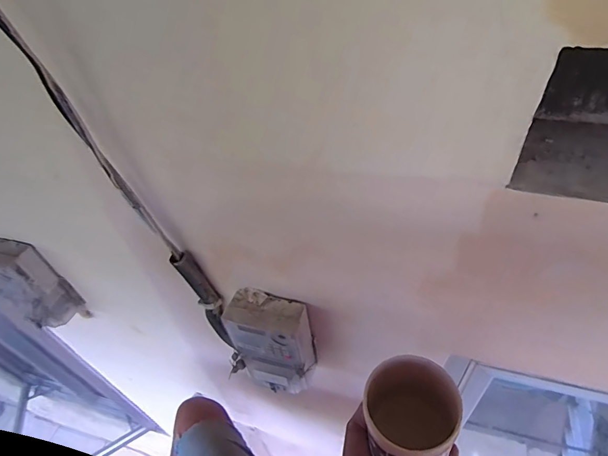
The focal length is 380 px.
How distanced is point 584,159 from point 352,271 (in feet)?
0.882

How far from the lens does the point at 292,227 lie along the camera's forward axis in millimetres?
459

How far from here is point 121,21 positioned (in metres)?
0.364

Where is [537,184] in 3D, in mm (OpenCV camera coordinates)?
(208, -39, 329)

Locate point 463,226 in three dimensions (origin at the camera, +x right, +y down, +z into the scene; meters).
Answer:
(0.159, -0.002, 0.370)

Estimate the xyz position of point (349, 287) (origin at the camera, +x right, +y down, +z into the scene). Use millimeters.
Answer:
(61, 80, 512)

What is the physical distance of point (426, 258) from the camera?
422mm

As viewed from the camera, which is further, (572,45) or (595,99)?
(595,99)

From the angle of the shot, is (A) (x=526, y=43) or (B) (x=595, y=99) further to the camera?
(B) (x=595, y=99)

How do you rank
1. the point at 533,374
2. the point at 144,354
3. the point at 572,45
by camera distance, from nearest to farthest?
1. the point at 572,45
2. the point at 533,374
3. the point at 144,354

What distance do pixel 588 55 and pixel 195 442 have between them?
80.4 centimetres

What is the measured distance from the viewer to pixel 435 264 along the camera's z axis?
0.423 metres

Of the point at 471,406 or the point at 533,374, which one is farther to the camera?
the point at 471,406

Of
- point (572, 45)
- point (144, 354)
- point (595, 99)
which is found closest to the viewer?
point (572, 45)

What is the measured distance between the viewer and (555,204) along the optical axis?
322mm

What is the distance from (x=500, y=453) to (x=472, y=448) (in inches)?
6.88

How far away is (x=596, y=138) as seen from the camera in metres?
0.357

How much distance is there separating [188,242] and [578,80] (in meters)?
0.502

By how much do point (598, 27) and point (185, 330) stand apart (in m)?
0.996

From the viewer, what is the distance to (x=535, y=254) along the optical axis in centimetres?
36.3

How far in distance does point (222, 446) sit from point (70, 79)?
0.604 meters

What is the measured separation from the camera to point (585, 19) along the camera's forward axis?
225 mm

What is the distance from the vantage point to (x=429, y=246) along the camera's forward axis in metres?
0.406
